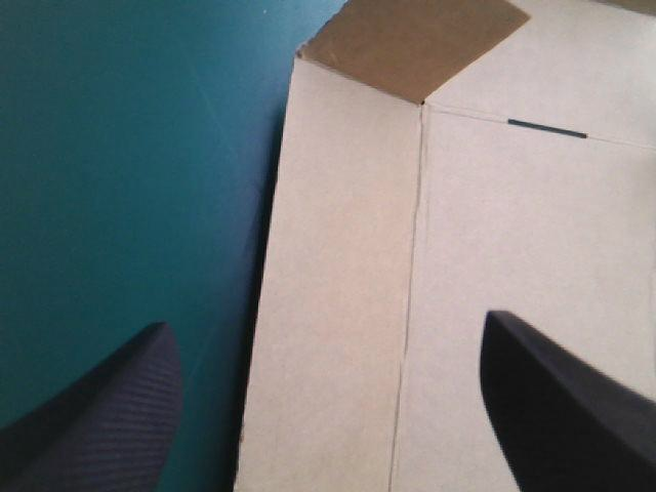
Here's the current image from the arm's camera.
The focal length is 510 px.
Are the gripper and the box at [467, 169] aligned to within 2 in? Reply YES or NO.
NO.

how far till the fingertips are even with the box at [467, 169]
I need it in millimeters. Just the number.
226

